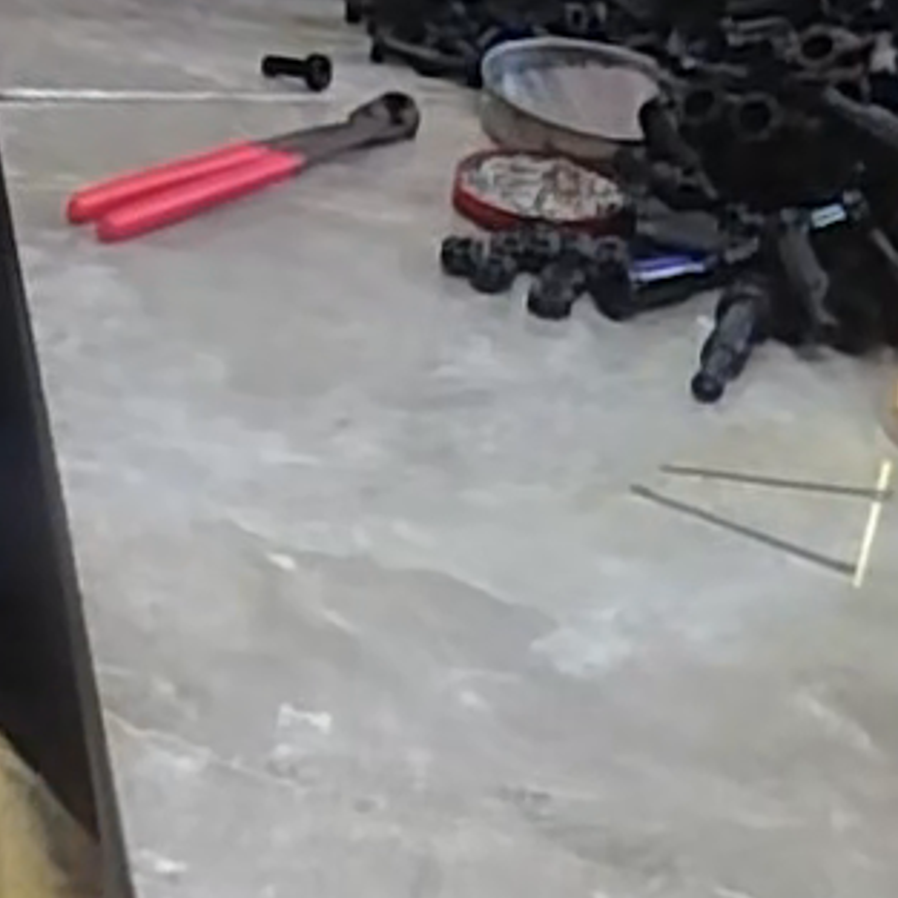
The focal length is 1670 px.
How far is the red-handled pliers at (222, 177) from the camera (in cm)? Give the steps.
Edge pixels: (67, 223), (421, 113)
Real size across the view ≈ 17.2 cm
Apparent size = √((421 - 67)² + (223 - 113)²) = 371 px
Distance from the camera = focal length · real size / apparent size = 1670 · 17.2 / 371 = 77.4 cm
